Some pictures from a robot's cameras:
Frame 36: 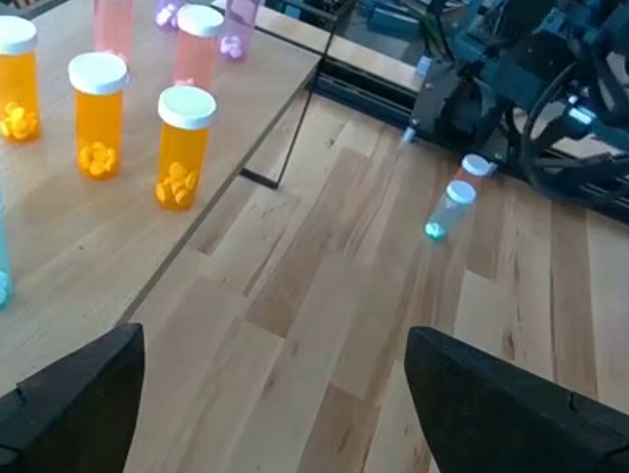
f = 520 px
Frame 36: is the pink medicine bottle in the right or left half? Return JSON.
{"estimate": "left"}
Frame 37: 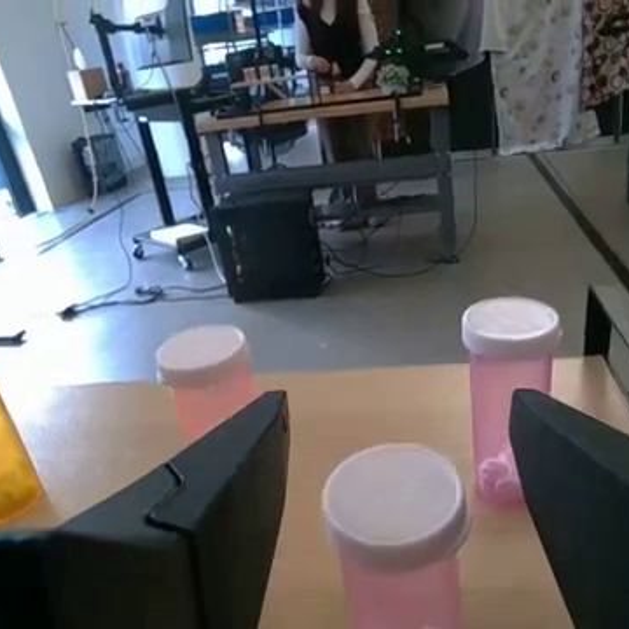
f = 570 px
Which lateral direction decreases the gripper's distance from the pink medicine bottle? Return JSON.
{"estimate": "left"}
